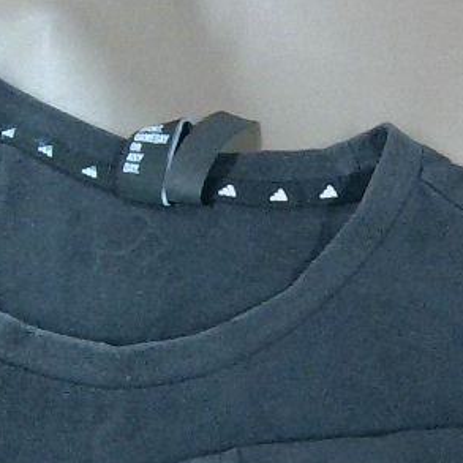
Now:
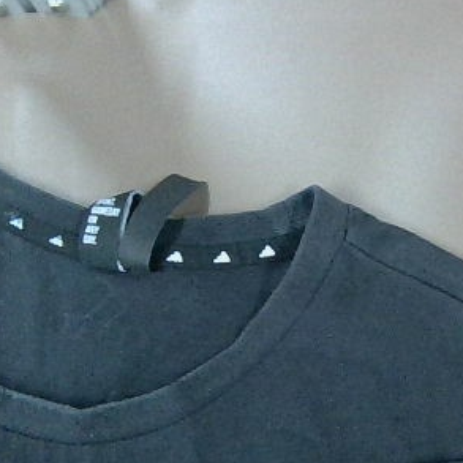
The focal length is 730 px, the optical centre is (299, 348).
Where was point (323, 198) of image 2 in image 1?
[396, 136]
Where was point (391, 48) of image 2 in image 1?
out of view
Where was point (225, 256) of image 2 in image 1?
[281, 194]
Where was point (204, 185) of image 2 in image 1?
[255, 124]
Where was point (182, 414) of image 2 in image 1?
[233, 359]
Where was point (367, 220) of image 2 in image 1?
[441, 162]
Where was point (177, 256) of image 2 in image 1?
[230, 190]
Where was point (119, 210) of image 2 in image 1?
[167, 138]
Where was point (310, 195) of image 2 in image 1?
[381, 133]
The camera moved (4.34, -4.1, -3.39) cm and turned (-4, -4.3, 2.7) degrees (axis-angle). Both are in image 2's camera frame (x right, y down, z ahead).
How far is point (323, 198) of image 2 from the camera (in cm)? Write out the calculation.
Same point in image 1: (396, 136)
Lens distortion: small
With the camera's turn undone = (396, 136) rotated by (4, 4.3, -2.7) degrees = (444, 71)
Disparity in y = 71 - 198 = -127 px
Pixels from centre = 71 - 348 = -277 px
Depth = (focal length · move down - pixels from centre · move ahead) / disparity = (730 · (-4.1) - (-277) · (-3.39)) / (-127) = (-2993 - 939.03) / (-127) = -3932.03 / (-127) = 31.0 cm
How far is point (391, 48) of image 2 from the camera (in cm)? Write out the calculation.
Same point in image 1: out of view, so can't triangulate
Depth ≈ 33.8 cm
